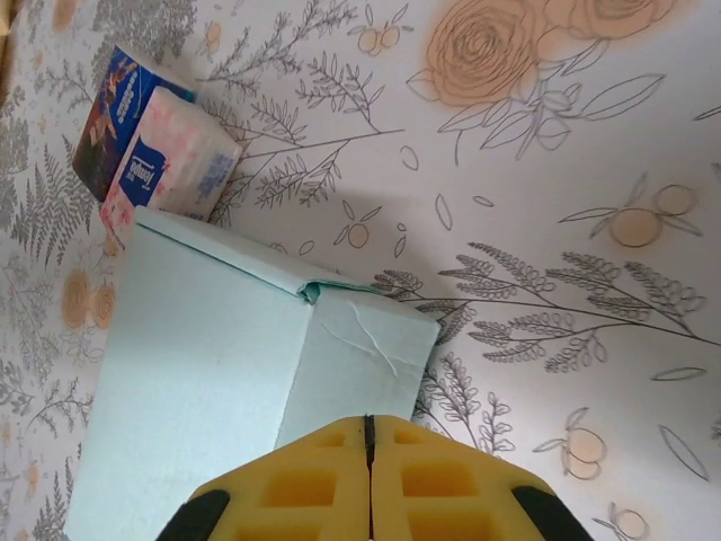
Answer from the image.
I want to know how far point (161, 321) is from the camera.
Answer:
6.2 in.
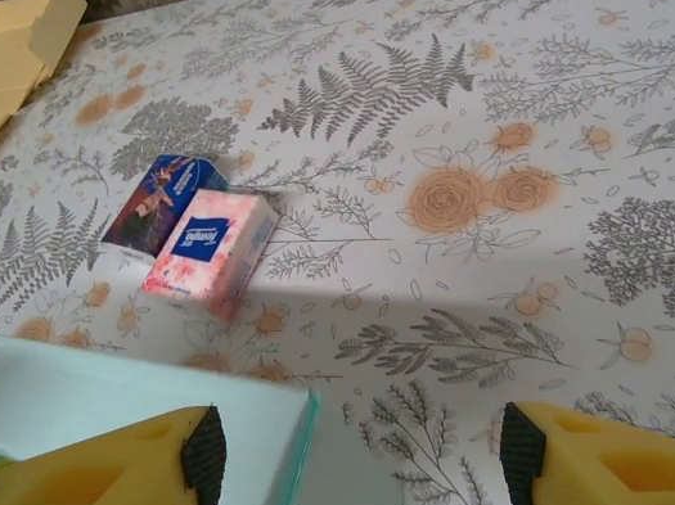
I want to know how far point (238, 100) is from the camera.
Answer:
15.8 in.
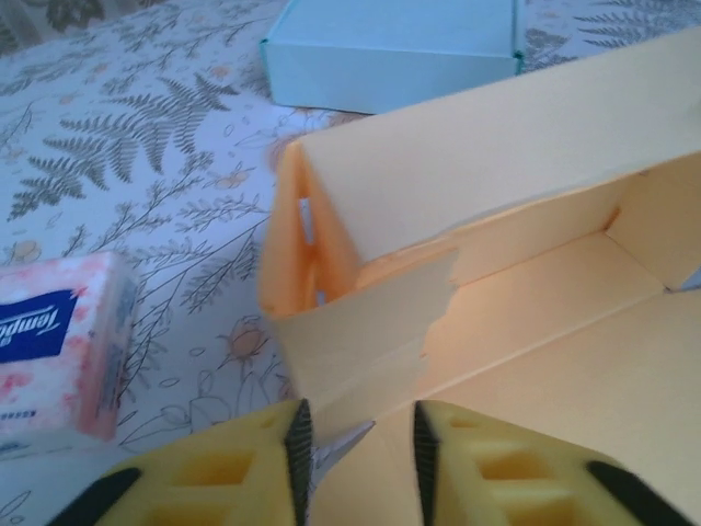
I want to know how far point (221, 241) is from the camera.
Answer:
8.4 in.
